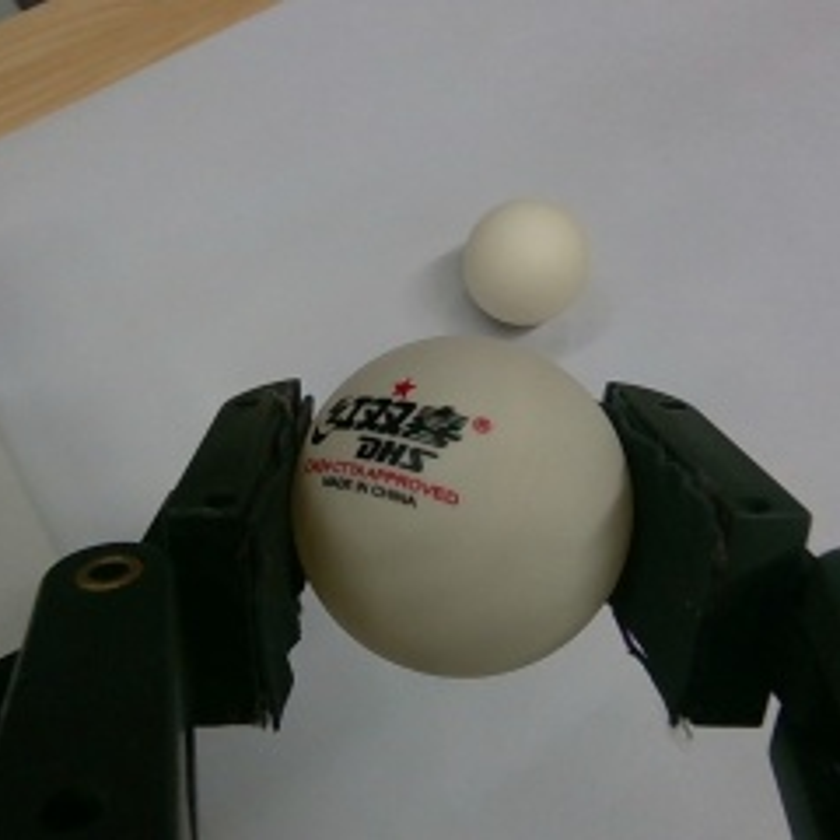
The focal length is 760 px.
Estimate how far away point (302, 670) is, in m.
0.21
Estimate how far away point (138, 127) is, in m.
0.30
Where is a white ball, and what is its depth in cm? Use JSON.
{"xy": [526, 243], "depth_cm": 23.0}
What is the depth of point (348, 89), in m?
0.31
